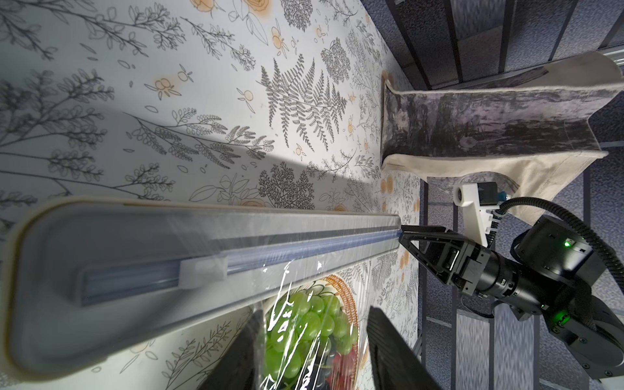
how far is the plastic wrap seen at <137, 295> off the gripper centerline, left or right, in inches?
Left by 3 inches.

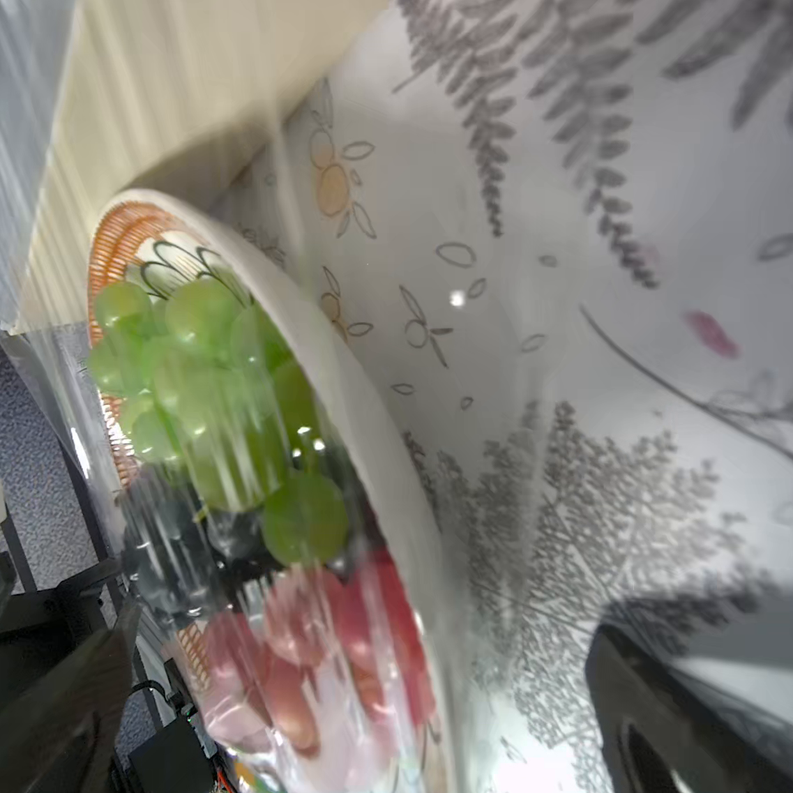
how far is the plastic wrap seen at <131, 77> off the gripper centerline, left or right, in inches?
Left by 2 inches.

